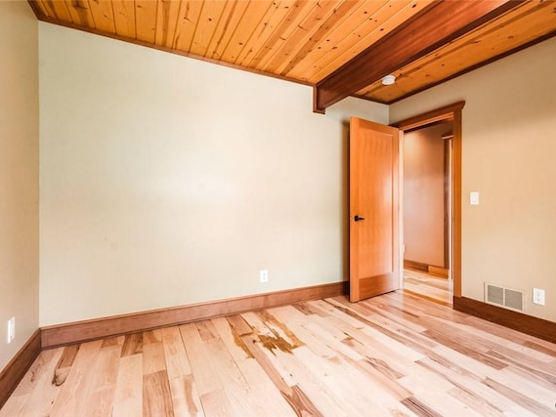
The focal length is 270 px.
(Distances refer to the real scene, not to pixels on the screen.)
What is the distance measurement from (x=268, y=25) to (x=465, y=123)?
2115 mm

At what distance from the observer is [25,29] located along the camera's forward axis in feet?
5.61

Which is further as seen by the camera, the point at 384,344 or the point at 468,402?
the point at 384,344

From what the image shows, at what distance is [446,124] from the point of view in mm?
3994

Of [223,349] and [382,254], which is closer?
[223,349]

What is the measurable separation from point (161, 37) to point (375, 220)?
2.72 meters

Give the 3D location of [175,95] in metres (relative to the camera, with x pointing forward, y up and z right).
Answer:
(2.31, 0.98, -0.89)

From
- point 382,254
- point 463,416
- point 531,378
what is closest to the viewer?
point 463,416

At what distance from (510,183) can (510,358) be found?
4.65 ft

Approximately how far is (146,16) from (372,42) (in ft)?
5.67

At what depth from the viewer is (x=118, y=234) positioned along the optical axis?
6.94 ft

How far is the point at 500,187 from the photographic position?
2360mm

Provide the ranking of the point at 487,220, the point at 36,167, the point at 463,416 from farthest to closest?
the point at 487,220
the point at 36,167
the point at 463,416

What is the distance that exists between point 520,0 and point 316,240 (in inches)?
91.5

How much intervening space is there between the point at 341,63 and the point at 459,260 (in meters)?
2.26

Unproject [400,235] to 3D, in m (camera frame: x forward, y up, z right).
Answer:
(3.32, -0.34, 1.54)

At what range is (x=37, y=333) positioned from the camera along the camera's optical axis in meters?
1.86

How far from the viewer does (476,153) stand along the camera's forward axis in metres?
2.54

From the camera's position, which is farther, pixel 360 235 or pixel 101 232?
pixel 360 235

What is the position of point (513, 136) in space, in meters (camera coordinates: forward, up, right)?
(2.28, 0.63, 2.04)

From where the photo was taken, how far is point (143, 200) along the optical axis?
219 centimetres

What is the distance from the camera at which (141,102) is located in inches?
86.2

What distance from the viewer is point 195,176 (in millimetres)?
2377
